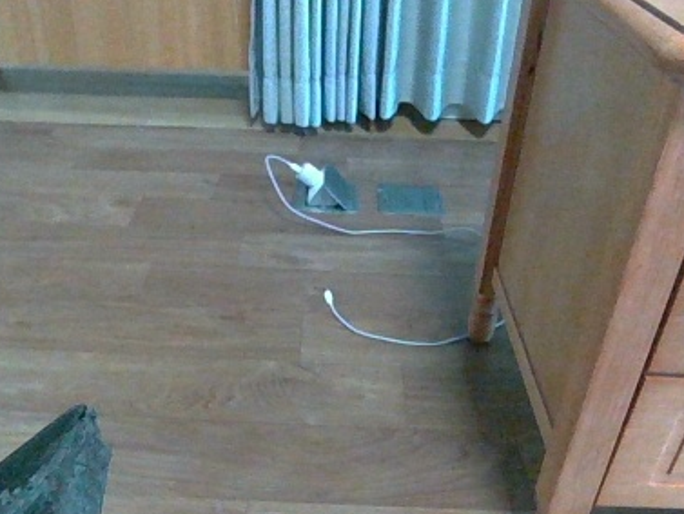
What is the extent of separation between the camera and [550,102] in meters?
0.698

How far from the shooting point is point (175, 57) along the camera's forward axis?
1670 millimetres

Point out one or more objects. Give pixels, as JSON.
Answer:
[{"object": "white cable", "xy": [420, 344]}]

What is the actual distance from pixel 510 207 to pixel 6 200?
35.94 inches

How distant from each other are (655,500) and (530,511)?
171 millimetres

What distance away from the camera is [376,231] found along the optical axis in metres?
1.266

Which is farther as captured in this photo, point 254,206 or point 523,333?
point 254,206

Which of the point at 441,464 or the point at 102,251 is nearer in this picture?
the point at 441,464

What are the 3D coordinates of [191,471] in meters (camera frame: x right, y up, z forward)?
(-0.167, -0.237, 0.788)

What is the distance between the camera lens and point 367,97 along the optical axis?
1653 millimetres

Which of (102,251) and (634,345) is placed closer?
(634,345)

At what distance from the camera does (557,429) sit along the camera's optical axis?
61.3cm

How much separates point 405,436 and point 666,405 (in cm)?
35.8

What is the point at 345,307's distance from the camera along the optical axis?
106.7 centimetres

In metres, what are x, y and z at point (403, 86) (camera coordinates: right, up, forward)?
(0.140, 0.387, 1.672)

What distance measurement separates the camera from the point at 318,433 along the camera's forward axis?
84.7 cm

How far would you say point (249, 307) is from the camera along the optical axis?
105.5cm

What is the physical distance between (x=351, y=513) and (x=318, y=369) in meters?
0.237
